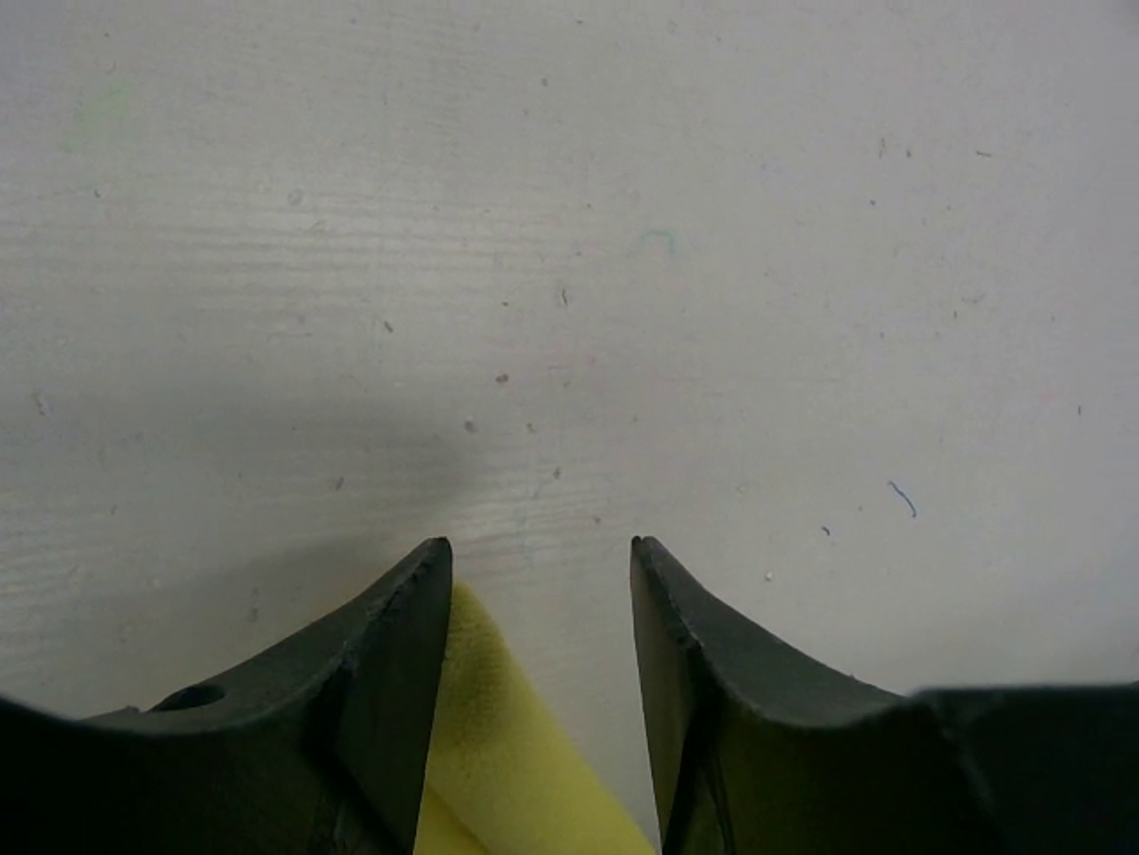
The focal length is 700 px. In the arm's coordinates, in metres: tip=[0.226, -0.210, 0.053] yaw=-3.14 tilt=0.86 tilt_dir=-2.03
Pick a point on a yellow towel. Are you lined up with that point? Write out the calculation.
Yellow towel: at (490, 749)
Where the gripper would land if lowered straight down: (472, 509)
Error right in the image ≈ -0.007 m, after correcting for the viewing angle (in raw pixels, the point is right of the landing spot)
Error up in the image ≈ -0.050 m
Image right, in the arm's axes = (cos(yaw), sin(yaw)) = (cos(-3.14), sin(-3.14)) = (-1.000, -0.002)
Image up, in the arm's axes = (-sin(yaw), cos(yaw)) = (0.002, -1.000)
Move = error right × image right + error up × image up = -0.007 × (-1.000, -0.002) + (-0.050) × (0.002, -1.000) = (0.007, 0.050) m
Goal = tip + move = (0.226, -0.210) + (0.007, 0.050) = (0.233, -0.160) m
Length of the move = √(0.007² + 0.050²) = 0.050 m
Lined up (within 0.02 m)? 0.050 ≥ 0.02, so no
